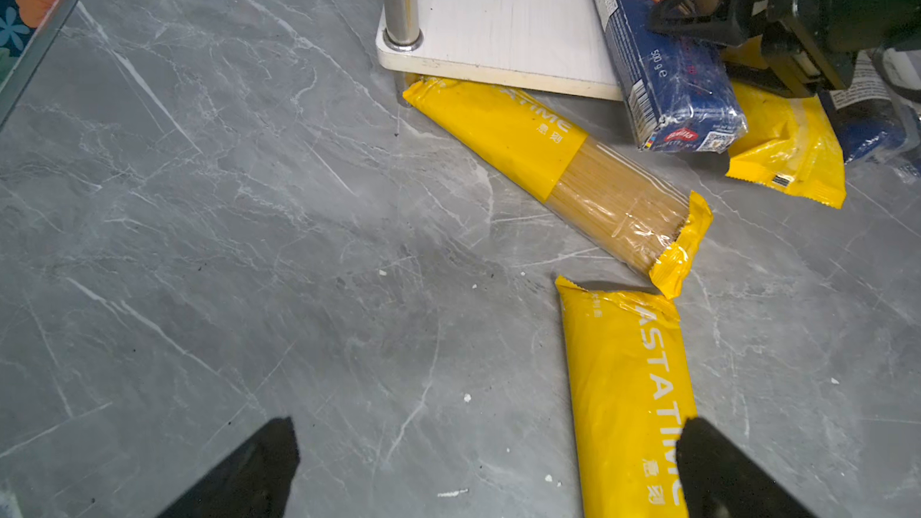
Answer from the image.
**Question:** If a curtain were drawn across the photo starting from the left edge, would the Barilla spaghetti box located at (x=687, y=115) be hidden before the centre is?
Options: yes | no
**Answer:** no

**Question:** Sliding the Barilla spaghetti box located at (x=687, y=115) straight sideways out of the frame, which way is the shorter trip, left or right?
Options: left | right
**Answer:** right

